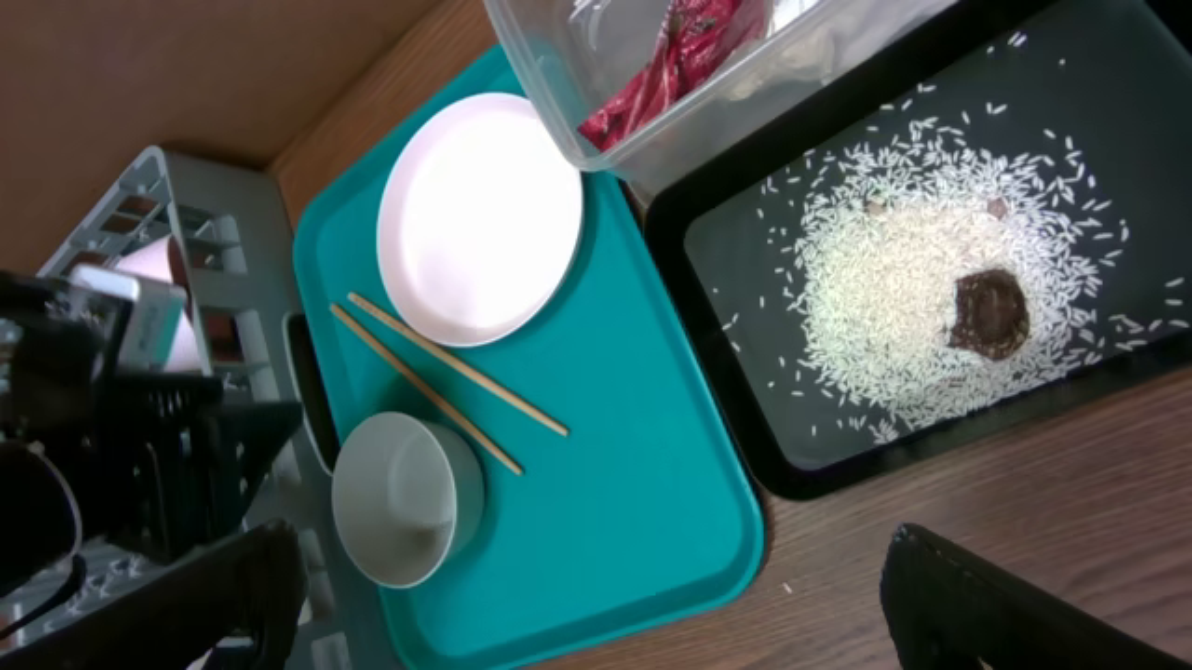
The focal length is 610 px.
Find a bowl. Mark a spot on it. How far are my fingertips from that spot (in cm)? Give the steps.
Where the fingertips would meet: at (589, 554), depth ≈ 9.5 cm
Bowl: at (406, 481), depth ≈ 46.8 cm
Ahead = object depth - fingertip depth = 46.8 - 9.5 = 37.3 cm
Right of the fingertips ≈ -14.2 cm
Down from the fingertips ≈ 8.1 cm
Distance = √(ahead² + right² + down²) = √(37.3² + (-14.2)² + 8.1²) = 40.7 cm
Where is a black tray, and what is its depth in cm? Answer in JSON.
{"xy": [1110, 99], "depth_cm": 28.3}
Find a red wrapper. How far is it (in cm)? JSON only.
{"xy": [690, 64], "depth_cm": 32.2}
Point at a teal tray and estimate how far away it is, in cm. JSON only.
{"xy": [615, 549], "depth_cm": 38.7}
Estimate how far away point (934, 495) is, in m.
0.308
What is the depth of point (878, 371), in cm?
32.2
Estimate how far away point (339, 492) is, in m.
0.442
